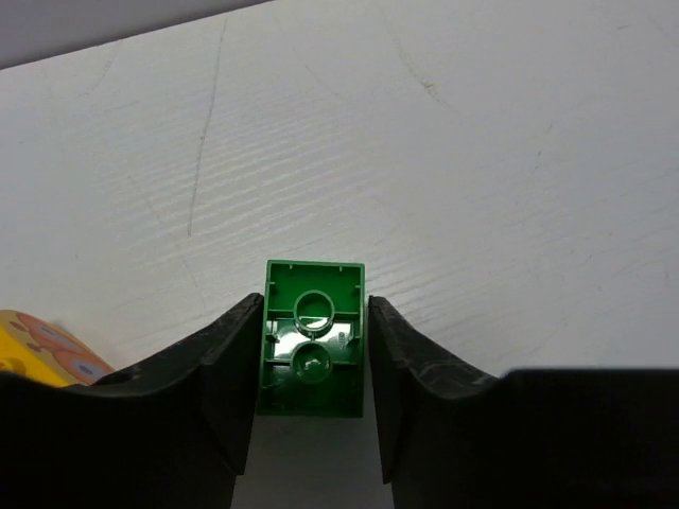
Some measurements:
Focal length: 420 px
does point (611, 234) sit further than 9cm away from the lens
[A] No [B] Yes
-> [B] Yes
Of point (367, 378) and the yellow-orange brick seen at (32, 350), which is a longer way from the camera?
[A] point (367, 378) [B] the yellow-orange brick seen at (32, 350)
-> [A] point (367, 378)
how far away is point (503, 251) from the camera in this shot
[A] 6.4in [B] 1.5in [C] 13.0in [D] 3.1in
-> [A] 6.4in
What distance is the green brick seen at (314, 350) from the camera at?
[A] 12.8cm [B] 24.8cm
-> [A] 12.8cm
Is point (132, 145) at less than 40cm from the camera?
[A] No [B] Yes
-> [B] Yes
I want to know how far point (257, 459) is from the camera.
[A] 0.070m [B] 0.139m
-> [B] 0.139m
